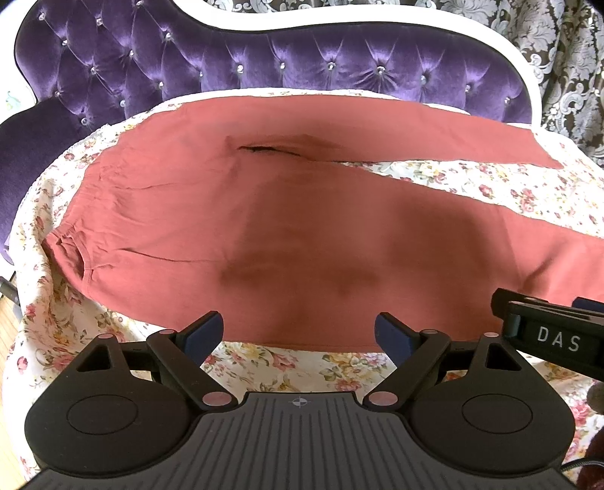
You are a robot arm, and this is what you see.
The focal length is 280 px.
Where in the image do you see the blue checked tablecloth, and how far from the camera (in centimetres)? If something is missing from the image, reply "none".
none
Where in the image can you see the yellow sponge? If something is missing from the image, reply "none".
none
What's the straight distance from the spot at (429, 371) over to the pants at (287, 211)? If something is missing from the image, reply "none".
Somewhere around 22.7 cm.
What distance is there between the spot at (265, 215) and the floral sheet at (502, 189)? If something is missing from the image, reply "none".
About 32.4 cm apart.
